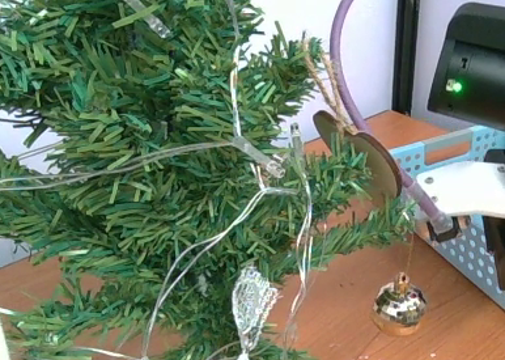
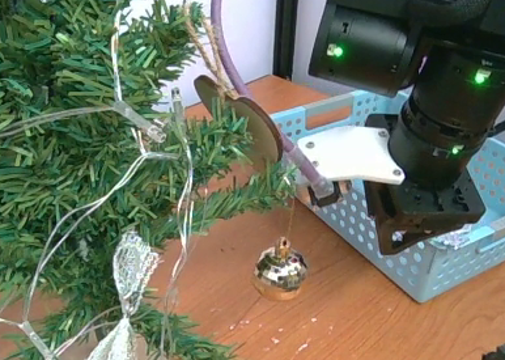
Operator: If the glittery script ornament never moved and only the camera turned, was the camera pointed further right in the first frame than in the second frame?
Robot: no
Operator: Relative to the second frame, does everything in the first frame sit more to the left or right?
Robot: right
